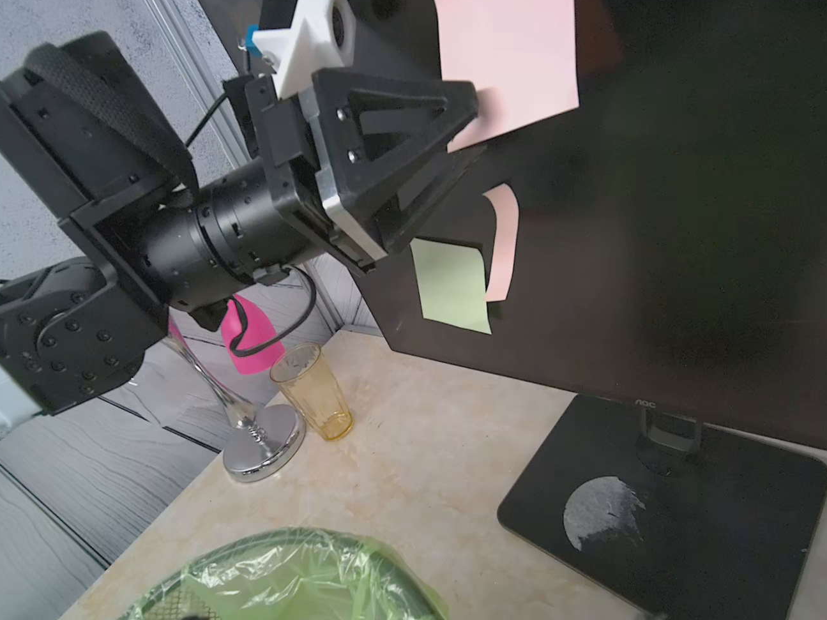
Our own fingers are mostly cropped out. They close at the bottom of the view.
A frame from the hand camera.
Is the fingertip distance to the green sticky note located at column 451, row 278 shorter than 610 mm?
yes
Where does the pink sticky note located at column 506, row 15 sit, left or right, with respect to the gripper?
right
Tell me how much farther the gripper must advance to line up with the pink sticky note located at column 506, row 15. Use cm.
18.7 cm
